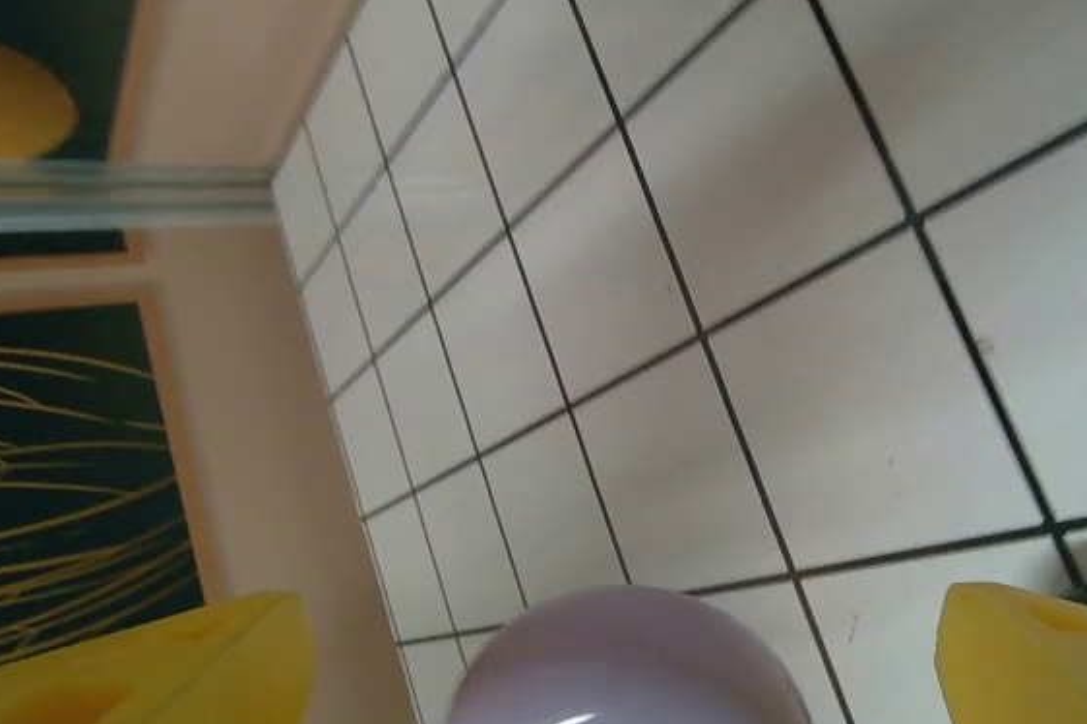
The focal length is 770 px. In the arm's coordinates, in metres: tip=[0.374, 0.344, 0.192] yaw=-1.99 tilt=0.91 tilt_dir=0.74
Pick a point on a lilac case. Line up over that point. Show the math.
Lilac case: at (636, 695)
Spot straight below the gripper: (624, 626)
Gap right in the picture ≈ 0.004 m
Gap up in the picture ≈ -0.007 m
Picture right, in the arm's axes = (cos(yaw), sin(yaw)) = (cos(-1.99), sin(-1.99)) = (-0.407, -0.913)
Picture up, in the arm's axes = (-sin(yaw), cos(yaw)) = (0.913, -0.407)
Move = gap right × picture right + gap up × picture up = 0.004 × (-0.407, -0.913) + (-0.007) × (0.913, -0.407) = (-0.008, -0.001) m
Goal = tip + move = (0.374, 0.344) + (-0.008, -0.001) = (0.366, 0.343) m
Length of the move = √((-0.008)² + (-0.001)²) = 0.008 m
Lined up before moving (within 0.02 m)? 0.008 < 0.02, so yes
